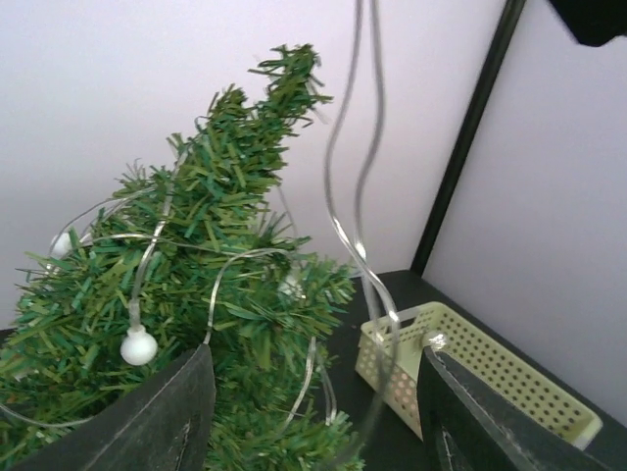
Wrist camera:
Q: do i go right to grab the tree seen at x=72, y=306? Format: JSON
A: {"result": false}
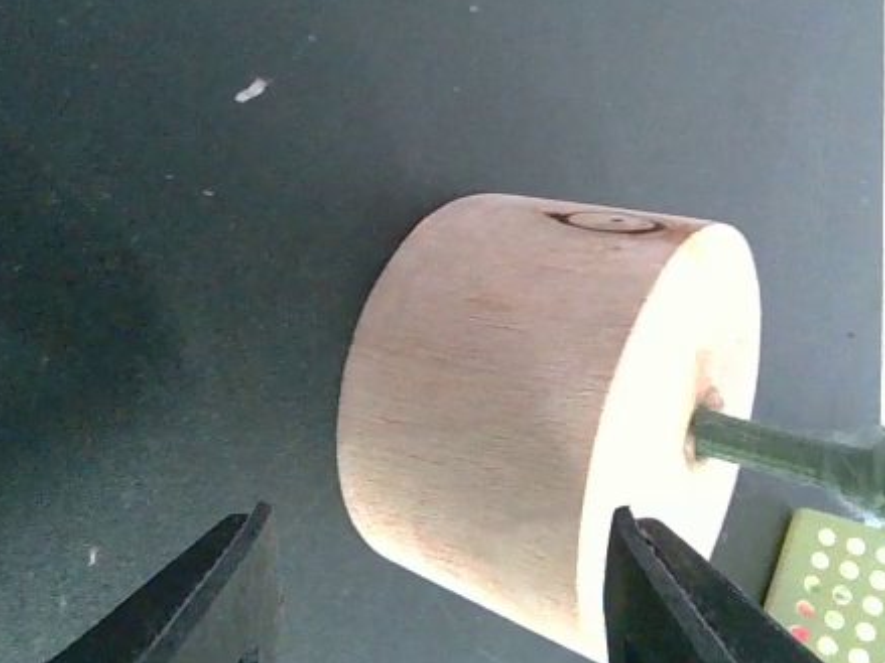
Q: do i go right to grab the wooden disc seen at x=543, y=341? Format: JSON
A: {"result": true}
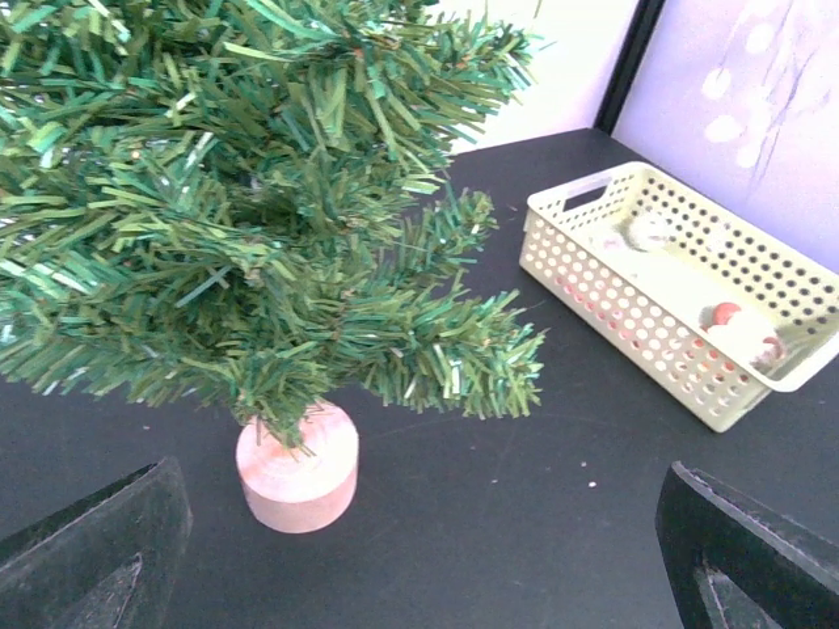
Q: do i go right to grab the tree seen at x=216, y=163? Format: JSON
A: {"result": false}
